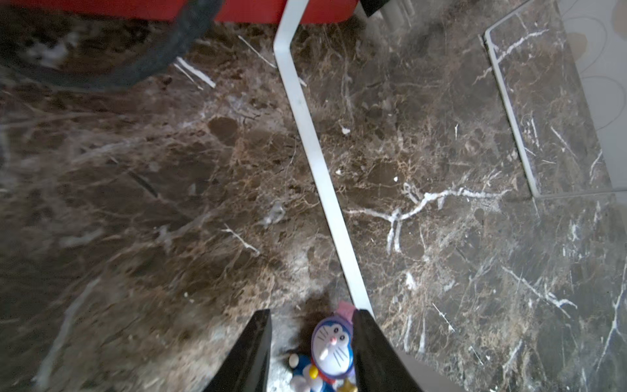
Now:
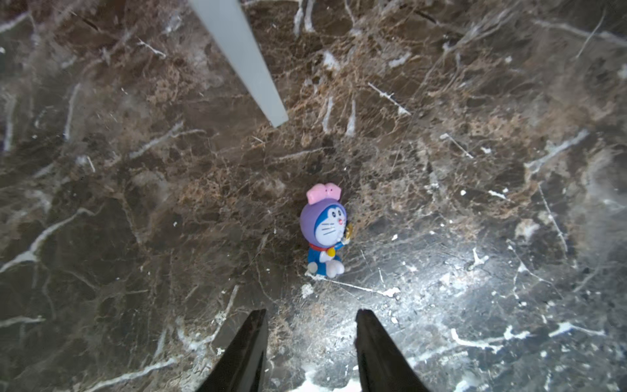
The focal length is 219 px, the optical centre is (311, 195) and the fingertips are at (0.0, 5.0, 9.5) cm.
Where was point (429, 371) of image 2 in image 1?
out of view
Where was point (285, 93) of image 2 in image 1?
[377, 310]
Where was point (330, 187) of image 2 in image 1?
out of view
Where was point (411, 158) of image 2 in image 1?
[455, 368]
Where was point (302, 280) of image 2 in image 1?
out of view
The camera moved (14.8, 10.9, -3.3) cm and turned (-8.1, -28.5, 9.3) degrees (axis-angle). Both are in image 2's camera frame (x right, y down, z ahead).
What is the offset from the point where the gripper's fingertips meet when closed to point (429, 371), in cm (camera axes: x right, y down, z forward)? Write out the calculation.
Match in image 1: out of view, so can't triangulate
Depth: about 14.3 cm
Right of the camera: about 7.7 cm
Down from the camera: about 10.7 cm
Offset = (right, down, depth) - fingertips = (7.7, 10.7, 14.3) - (0.0, 5.0, 9.5) = (7.7, 5.7, 4.8) cm
Between the fingers? no
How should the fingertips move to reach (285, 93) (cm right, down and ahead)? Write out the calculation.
Match in image 1: (377, 310)
Lens distortion: small
With the camera's turn undone = (377, 310) rotated by (8.1, 28.5, -9.3) degrees = (544, 281)
Shift in x = 544 - 285 = 259 px
Pixels from centre = 544 - 311 = 233 px
Depth = (focal length * move right - pixels from centre * move ahead) / shift = (219 * 14.8 - 233 * (-3.3)) / 259 = (3241.2 - (-768.9)) / 259 = 4010.1 / 259 = 15.5 cm
Right of the camera: about -1.8 cm
Down from the camera: about -6.8 cm
Offset = (right, down, depth) - fingertips = (-1.8, -6.8, 15.5) - (0.0, 5.0, 9.5) = (-1.8, -11.8, 6.0) cm
Between the fingers? no
